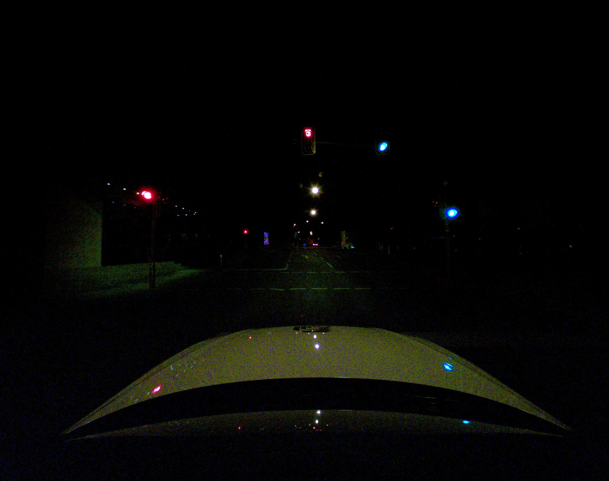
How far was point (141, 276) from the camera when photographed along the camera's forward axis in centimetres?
901

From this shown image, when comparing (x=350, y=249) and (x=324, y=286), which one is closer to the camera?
(x=324, y=286)

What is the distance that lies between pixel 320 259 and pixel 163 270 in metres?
12.0

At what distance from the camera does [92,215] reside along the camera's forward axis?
7.05 meters

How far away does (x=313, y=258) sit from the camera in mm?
19978

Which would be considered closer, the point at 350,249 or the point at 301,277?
the point at 301,277

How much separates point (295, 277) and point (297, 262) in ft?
22.3

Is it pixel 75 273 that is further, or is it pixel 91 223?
pixel 91 223

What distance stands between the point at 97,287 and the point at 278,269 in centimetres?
730

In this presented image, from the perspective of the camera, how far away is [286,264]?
50.5 feet

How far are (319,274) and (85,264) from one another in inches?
321

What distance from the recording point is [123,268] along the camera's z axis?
818cm

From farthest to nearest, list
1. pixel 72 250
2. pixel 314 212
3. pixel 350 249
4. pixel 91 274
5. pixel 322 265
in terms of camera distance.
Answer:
pixel 314 212, pixel 350 249, pixel 322 265, pixel 91 274, pixel 72 250

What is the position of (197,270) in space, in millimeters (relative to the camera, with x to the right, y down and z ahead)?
(-5780, 1593, 11836)

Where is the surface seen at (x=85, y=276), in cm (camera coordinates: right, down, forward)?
(-666, 111, 680)

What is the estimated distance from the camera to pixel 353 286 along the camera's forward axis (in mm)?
7572

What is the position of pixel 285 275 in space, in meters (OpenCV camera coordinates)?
(-1.05, 1.63, 10.40)

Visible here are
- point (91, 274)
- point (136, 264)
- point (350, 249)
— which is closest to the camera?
point (91, 274)

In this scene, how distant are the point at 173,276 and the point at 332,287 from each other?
692cm

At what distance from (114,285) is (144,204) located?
2.87 meters

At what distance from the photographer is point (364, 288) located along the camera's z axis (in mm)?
7271

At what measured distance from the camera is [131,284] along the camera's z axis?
803 centimetres

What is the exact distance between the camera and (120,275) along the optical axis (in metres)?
8.04
